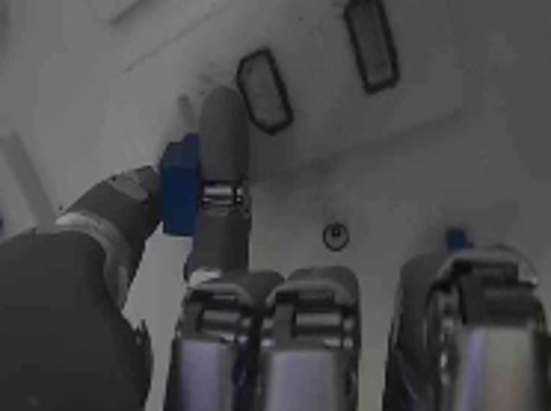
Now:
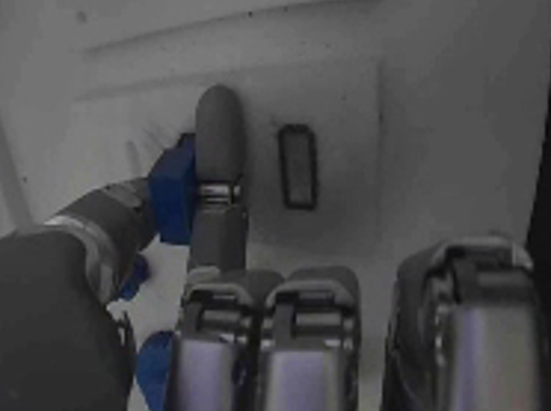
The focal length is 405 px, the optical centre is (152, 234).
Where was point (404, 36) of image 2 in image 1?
out of view
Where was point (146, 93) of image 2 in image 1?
[191, 33]
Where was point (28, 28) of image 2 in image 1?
[45, 29]
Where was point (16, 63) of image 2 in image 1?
[36, 76]
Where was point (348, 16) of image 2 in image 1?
out of view
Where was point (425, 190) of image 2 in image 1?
[491, 27]
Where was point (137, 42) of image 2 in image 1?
out of view
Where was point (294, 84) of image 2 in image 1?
out of view
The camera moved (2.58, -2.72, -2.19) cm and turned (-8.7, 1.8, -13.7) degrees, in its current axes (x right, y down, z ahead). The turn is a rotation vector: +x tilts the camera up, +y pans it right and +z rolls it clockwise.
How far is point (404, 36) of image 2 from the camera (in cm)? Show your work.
In image 1: out of view, so can't triangulate
Estimated depth ≈ 9.5 cm
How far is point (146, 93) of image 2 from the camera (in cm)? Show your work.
In image 1: (191, 33)
Lens distortion: too large to triangulate
Estimated depth ≈ 14.1 cm
